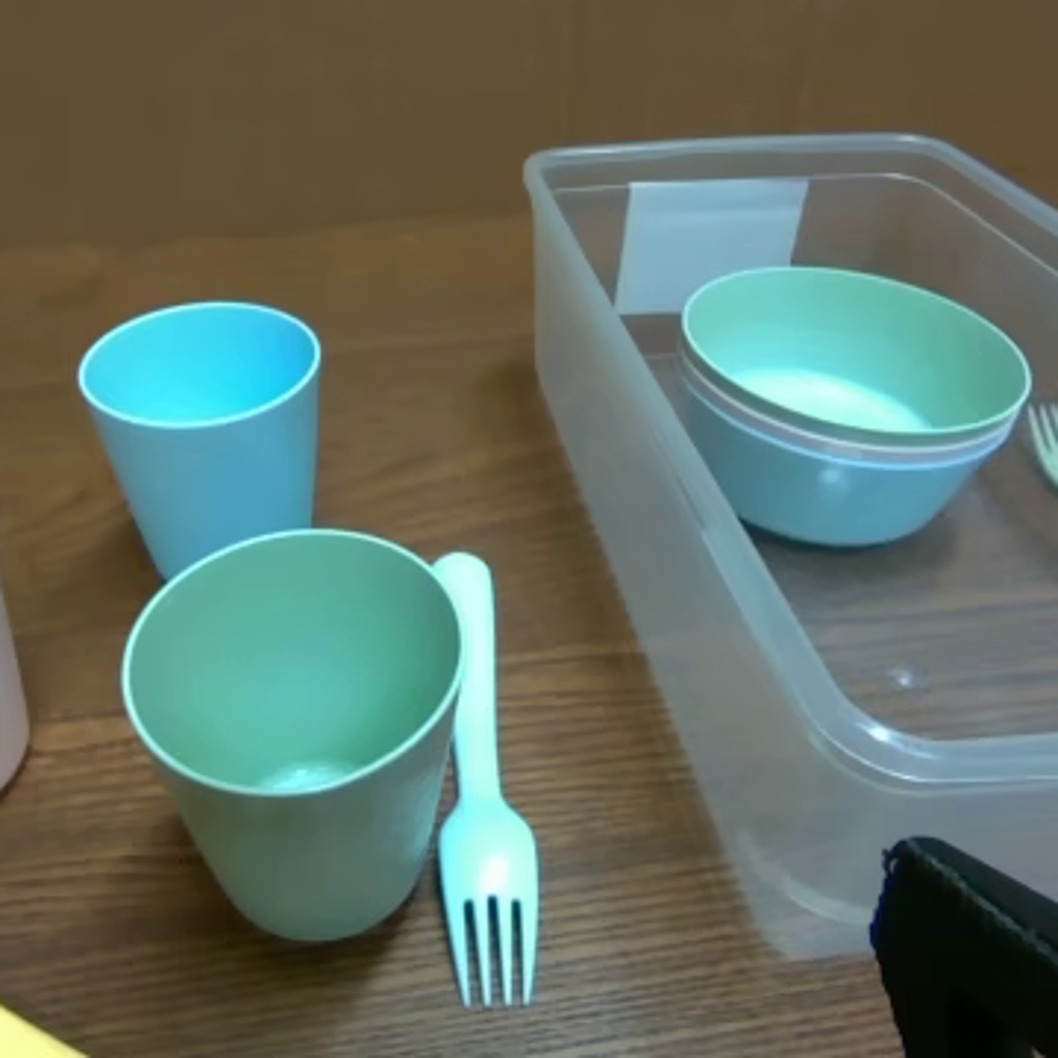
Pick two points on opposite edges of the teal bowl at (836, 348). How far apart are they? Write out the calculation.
True size ≈ 11.8 cm
Edge pixels: (686, 329), (1031, 387)
Size in the image = √((1031 - 686)² + (387 - 329)²) = 350 px
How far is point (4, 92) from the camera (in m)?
0.517
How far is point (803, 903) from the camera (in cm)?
22.4
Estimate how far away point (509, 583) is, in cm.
34.5
